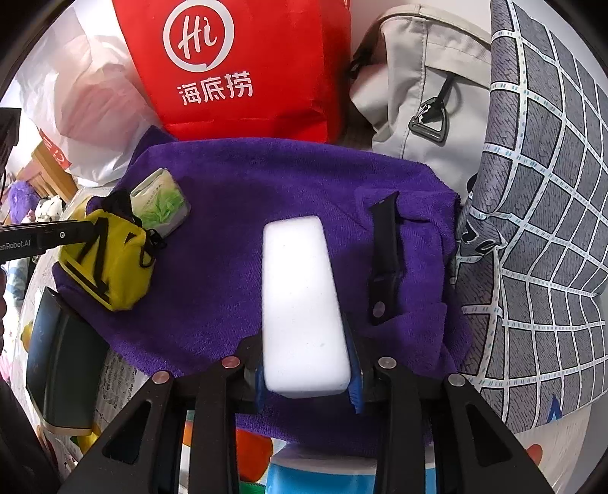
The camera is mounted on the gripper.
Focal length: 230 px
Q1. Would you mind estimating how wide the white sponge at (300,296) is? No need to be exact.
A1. Around 0.03 metres across.

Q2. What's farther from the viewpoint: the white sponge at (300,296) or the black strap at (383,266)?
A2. The black strap sits farther back.

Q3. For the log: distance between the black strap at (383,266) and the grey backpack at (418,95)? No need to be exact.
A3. Roughly 0.15 metres in a straight line.

